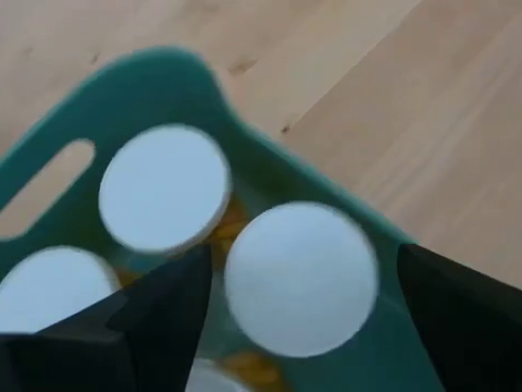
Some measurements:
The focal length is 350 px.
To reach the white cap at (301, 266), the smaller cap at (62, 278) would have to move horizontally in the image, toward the right.
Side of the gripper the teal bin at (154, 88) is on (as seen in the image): left
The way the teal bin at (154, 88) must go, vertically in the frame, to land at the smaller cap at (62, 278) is down.
